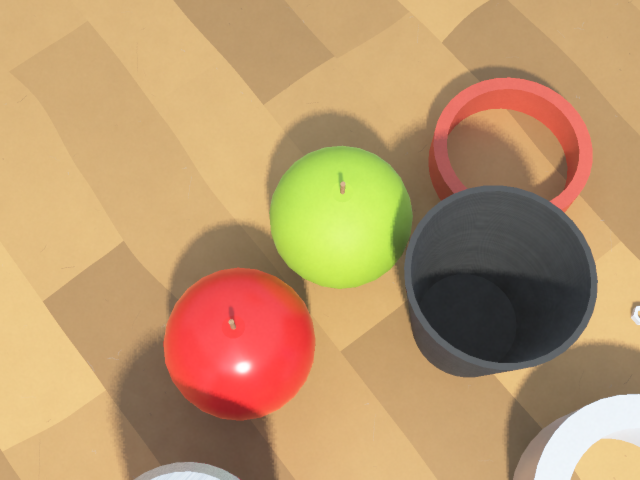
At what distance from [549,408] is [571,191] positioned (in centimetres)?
12.1

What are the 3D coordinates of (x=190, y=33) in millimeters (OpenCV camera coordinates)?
(-83, -132, 521)

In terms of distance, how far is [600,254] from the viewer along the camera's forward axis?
47.2 centimetres

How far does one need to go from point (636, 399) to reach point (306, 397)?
16.9cm

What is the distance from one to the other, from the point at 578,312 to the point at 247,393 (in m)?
0.158

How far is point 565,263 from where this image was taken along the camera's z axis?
39.2 centimetres

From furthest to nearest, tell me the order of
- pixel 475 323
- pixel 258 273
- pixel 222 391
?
pixel 475 323 → pixel 258 273 → pixel 222 391

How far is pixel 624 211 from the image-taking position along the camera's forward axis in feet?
1.578

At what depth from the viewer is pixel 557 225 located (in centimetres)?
38.4

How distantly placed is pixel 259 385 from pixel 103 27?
10.64 inches

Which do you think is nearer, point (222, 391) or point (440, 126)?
point (222, 391)

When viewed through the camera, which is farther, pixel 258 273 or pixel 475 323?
pixel 475 323

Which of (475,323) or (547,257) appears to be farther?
(475,323)

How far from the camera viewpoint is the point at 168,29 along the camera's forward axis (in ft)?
1.714

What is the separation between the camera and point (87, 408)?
442 mm

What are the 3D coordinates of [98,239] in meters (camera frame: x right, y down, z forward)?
(-0.129, 0.000, 0.475)

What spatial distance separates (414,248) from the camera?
14.75 inches

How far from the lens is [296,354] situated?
394mm

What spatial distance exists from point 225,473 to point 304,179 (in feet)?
0.509

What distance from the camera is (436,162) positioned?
0.465 m

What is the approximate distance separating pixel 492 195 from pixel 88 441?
0.248 metres

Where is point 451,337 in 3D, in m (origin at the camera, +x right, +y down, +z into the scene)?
(0.073, 0.054, 0.451)

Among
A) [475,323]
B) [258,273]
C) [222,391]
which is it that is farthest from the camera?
[475,323]
